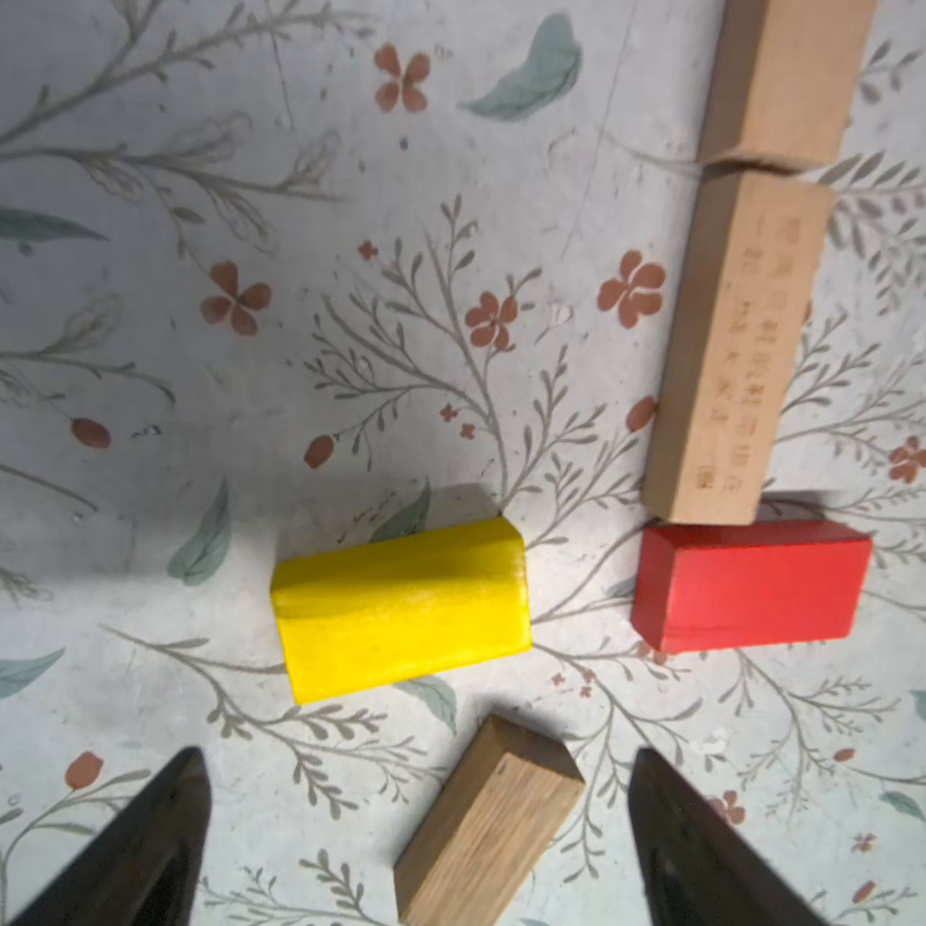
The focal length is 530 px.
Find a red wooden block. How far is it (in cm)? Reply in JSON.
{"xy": [763, 582], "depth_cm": 14.1}
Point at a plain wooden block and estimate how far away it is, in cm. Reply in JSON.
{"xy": [515, 786], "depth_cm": 14.5}
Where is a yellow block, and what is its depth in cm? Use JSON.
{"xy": [404, 608], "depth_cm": 12.4}
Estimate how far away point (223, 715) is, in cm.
13.9
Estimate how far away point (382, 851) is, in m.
0.160
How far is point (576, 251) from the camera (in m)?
0.123
